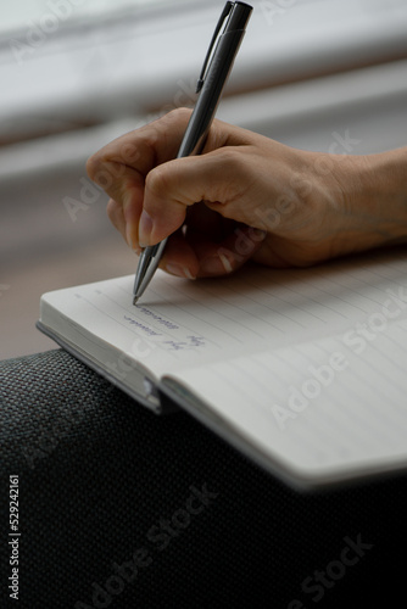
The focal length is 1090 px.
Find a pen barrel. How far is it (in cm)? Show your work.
Pixel: (213, 87)
Edge pixels: (184, 156), (245, 5)
Span in pixels = sqrt((245 - 184)**2 + (156 - 5)**2) = 163 px
Physical span ~ 7.0 cm
Depth = focal length * physical span / span in pixels = 1090 * 7.0 / 163 = 46.8 cm
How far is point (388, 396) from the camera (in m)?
0.360
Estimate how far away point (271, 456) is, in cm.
33.1
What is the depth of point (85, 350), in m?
0.432
